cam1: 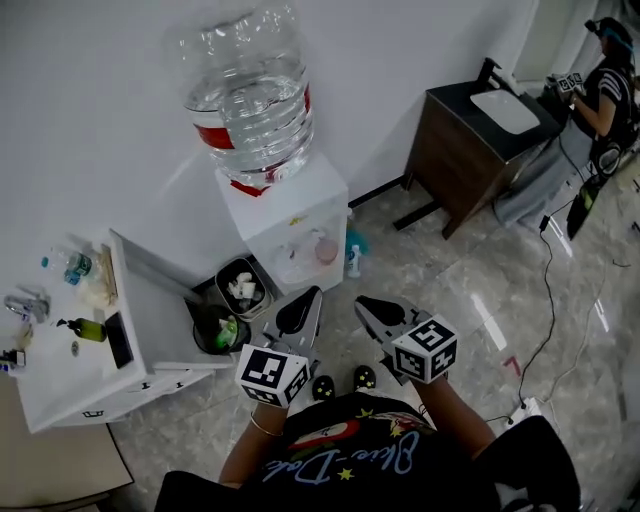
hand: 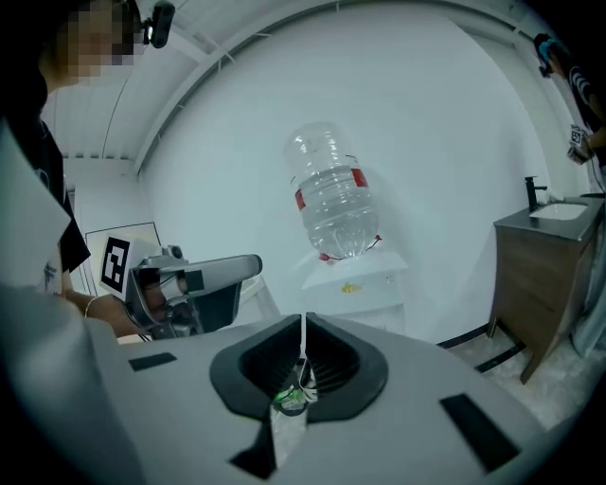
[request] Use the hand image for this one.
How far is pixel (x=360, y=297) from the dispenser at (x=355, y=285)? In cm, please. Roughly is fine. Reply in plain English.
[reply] I get 4 centimetres.
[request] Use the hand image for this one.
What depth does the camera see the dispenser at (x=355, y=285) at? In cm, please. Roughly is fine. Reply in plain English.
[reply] Approximately 37 centimetres.
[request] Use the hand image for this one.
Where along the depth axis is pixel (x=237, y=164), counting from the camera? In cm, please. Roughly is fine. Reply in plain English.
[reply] Roughly 78 centimetres.
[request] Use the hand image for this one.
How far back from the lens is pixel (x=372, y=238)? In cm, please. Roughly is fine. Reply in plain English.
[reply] Its depth is about 42 centimetres.
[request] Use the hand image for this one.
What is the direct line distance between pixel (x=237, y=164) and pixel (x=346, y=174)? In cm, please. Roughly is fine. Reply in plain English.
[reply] It comes to 73 centimetres.
